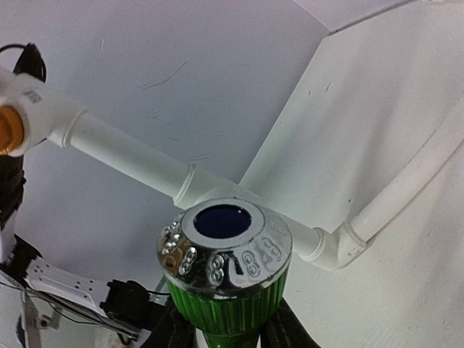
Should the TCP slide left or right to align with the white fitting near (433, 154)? right
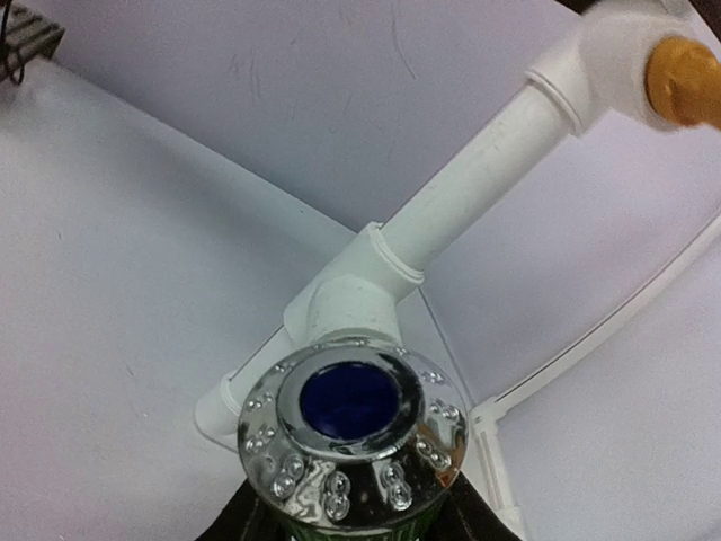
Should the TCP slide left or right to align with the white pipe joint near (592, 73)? right
